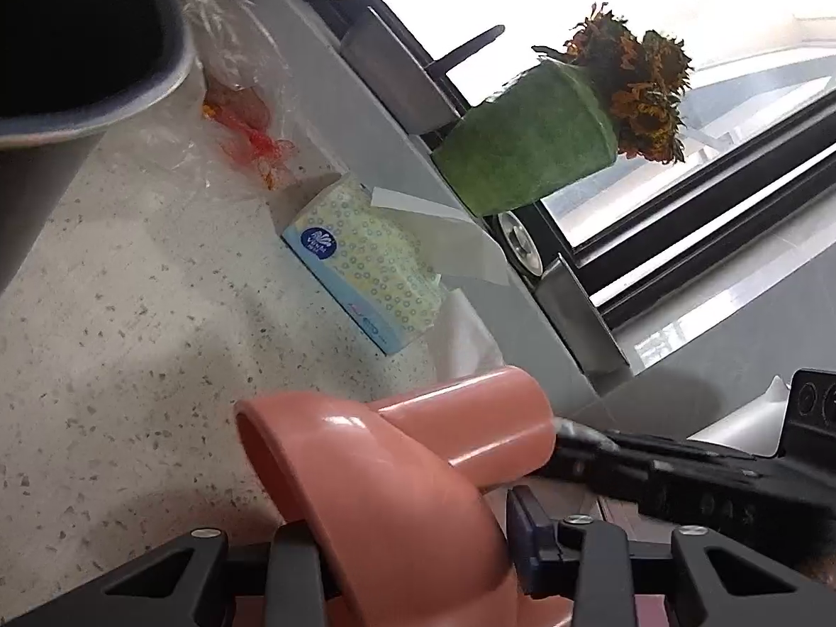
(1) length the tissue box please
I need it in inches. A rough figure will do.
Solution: 5
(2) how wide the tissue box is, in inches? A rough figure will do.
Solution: 3
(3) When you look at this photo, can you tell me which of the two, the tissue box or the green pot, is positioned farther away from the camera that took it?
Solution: green pot
